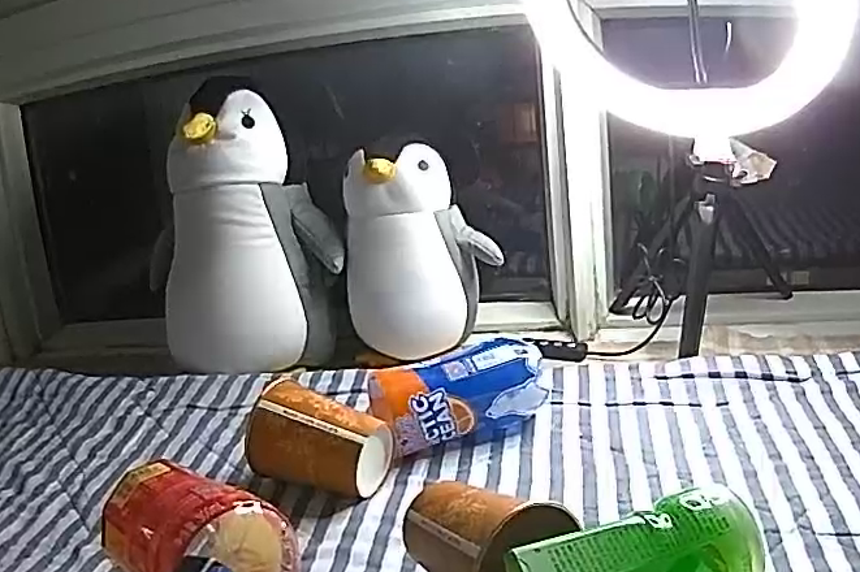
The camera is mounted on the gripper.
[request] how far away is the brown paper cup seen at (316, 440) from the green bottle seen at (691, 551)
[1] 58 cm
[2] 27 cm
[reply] [2]
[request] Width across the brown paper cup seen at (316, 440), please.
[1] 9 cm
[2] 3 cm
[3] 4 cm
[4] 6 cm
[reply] [4]
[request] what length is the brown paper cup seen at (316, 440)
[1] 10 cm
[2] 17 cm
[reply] [1]
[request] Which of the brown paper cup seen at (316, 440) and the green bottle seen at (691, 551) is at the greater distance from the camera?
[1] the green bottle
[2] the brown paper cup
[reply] [2]
